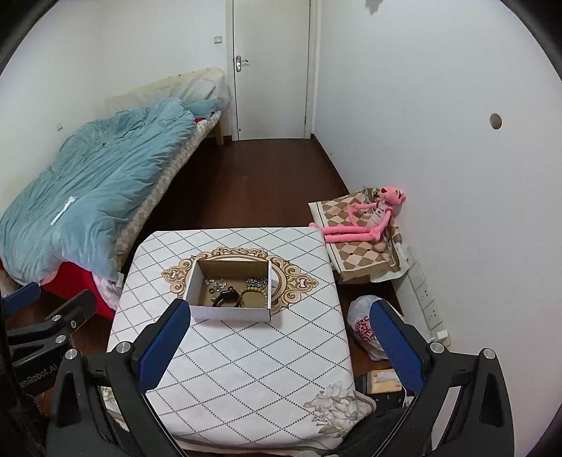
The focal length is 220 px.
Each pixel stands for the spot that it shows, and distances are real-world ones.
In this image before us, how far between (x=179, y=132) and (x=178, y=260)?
3.006 ft

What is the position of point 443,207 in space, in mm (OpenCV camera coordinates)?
(537, -105, 561)

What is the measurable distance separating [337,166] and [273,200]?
62.2 cm

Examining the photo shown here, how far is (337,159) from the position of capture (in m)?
1.619

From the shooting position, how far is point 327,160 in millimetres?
1862

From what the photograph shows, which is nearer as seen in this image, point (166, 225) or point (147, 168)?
point (147, 168)

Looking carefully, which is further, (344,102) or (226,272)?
(344,102)

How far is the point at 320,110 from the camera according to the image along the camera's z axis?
1.937 meters

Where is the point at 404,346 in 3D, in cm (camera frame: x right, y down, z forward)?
(5.2, 4.5, 7.2)

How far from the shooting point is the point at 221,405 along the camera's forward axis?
313mm

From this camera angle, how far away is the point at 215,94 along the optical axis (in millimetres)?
1755

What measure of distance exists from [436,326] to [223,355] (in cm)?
69.3

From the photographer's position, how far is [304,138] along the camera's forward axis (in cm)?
237.7

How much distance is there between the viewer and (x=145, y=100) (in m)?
1.657

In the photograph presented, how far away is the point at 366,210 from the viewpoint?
102.4 cm

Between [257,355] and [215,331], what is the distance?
0.350 feet

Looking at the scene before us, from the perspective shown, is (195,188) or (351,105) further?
(195,188)
